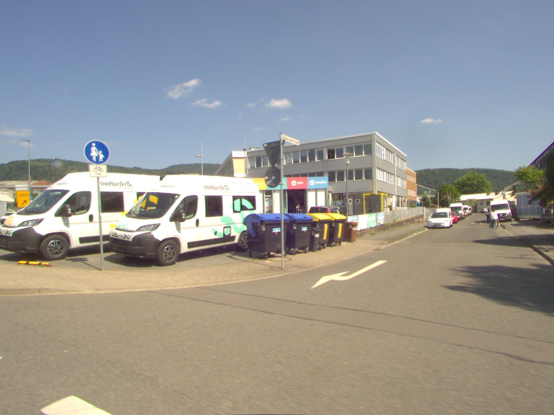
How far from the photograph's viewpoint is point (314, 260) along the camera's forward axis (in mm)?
11321

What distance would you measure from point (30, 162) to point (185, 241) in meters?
35.5

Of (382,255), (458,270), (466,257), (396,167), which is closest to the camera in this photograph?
(458,270)

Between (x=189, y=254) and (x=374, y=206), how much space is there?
36.3 m

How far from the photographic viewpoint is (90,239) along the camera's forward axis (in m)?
10.5

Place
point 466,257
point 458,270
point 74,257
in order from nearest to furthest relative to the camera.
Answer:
1. point 458,270
2. point 74,257
3. point 466,257

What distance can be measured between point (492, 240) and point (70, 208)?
19613mm

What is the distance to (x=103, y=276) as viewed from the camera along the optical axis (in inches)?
311

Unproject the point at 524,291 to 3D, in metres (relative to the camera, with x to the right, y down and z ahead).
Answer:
(4.86, 1.59, 6.82)

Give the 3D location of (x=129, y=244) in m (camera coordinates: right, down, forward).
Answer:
(-4.17, 1.00, 9.46)

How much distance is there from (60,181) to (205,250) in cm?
524

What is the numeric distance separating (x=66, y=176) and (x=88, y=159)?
4114 millimetres

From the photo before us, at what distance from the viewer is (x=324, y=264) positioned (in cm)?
1072

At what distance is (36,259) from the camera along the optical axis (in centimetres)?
978

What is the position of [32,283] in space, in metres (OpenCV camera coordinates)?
(-5.05, 1.50, 6.85)

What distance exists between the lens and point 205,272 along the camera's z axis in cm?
897

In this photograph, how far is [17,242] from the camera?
9.13 m

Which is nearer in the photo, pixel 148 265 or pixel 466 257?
pixel 148 265

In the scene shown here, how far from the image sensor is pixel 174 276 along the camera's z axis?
26.7 ft

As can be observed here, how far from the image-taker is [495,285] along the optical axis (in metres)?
7.27

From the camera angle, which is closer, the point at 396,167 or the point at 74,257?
the point at 74,257

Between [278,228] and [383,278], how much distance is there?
4244 mm
